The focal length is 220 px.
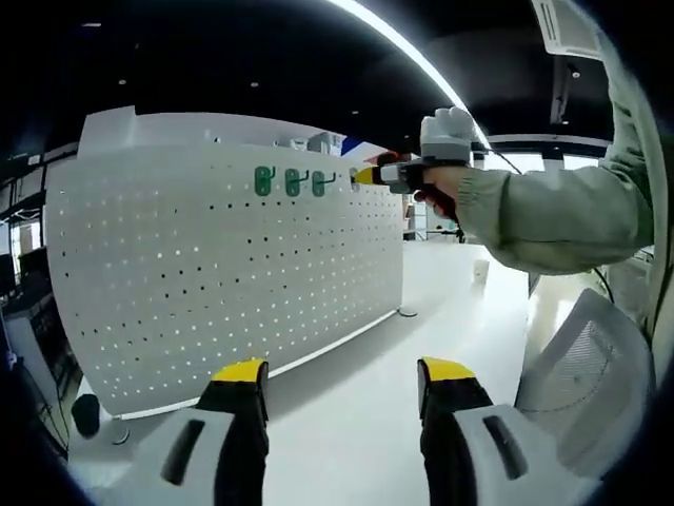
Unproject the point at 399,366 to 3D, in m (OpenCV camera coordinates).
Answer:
(0.104, 0.192, 0.351)

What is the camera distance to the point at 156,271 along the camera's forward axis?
20.4cm

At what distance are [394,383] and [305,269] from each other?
23.7 centimetres

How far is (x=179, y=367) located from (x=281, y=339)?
17.7 cm

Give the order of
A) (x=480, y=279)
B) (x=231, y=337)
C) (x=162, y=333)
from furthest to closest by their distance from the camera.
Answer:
(x=480, y=279) > (x=231, y=337) > (x=162, y=333)

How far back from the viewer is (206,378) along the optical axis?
253mm

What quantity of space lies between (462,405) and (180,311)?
305 mm

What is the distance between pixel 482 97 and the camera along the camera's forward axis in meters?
2.23

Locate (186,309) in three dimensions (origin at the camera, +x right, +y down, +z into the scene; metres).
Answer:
(-0.201, 0.068, 0.235)

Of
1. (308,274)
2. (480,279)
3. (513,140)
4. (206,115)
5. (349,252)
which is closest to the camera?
(308,274)

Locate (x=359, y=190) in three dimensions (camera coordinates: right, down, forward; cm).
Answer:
(3.8, -13.5, 43.5)

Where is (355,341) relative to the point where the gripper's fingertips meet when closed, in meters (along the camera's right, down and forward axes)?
(0.034, 0.127, 0.325)

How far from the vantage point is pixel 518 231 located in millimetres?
182

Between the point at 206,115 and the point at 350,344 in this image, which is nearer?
the point at 350,344

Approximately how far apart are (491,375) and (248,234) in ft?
1.47

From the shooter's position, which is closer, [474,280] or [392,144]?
[474,280]

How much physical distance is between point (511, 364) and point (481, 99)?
381.6cm

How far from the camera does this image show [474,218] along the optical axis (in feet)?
0.72

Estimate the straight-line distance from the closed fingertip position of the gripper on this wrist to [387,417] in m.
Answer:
0.21

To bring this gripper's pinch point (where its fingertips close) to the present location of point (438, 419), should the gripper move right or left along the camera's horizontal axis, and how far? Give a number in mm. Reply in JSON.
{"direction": "right", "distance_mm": 37}

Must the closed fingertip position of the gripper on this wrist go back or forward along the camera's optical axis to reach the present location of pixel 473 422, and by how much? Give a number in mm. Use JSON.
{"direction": "back", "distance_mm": 77}

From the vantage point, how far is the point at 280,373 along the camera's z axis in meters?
0.34

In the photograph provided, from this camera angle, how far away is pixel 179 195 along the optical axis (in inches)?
8.50

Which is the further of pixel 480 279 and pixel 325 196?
pixel 480 279

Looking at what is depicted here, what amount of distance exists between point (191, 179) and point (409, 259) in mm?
1193

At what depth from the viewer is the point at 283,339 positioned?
346mm

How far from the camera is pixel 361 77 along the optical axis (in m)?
2.10
